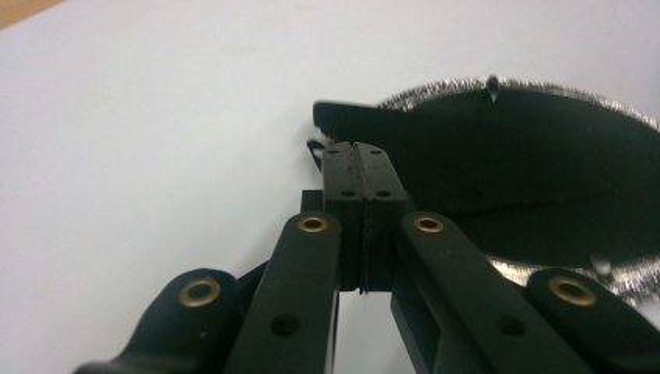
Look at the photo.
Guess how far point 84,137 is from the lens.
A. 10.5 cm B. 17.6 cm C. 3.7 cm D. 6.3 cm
B. 17.6 cm

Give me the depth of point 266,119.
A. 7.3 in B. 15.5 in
A. 7.3 in

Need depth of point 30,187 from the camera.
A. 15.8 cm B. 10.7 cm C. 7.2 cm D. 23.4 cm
A. 15.8 cm

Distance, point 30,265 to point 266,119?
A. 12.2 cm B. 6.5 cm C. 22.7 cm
A. 12.2 cm

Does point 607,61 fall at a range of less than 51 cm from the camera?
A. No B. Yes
B. Yes

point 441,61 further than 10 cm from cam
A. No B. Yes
B. Yes

